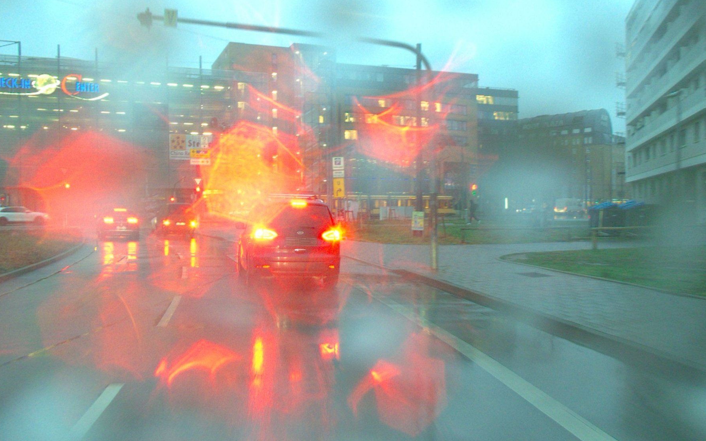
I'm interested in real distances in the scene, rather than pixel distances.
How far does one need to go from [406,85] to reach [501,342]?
23.7 meters

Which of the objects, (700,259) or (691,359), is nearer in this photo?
(691,359)

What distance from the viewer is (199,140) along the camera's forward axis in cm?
5209

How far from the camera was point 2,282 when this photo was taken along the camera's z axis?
498 inches

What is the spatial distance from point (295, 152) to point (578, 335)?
2338 centimetres

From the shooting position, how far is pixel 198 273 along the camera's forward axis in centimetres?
5235

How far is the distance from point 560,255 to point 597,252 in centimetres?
111

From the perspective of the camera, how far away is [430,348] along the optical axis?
7299mm

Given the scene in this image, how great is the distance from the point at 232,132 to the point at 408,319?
45.3 m

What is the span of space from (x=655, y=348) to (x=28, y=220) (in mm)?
58663

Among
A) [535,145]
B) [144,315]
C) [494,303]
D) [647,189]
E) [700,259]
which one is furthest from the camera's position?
[647,189]

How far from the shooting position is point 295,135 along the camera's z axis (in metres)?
30.5

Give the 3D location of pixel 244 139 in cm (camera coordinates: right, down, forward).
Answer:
(-893, -636, 5282)

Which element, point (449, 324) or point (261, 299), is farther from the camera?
point (261, 299)

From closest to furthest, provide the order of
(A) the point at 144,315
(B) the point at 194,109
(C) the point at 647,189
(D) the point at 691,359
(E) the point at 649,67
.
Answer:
1. (D) the point at 691,359
2. (A) the point at 144,315
3. (B) the point at 194,109
4. (E) the point at 649,67
5. (C) the point at 647,189

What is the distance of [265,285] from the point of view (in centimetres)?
1176

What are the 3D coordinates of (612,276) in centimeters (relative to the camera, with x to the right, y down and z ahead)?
(525, 107, 1300)

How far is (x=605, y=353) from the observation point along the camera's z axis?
23.5 feet

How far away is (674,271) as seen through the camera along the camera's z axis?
527 inches

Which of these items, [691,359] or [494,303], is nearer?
[691,359]

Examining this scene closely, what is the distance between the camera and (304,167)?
30.6 metres

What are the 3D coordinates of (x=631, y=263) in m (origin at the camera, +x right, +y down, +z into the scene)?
(6.71, 0.98, 15.43)

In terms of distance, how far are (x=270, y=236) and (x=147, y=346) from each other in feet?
15.6
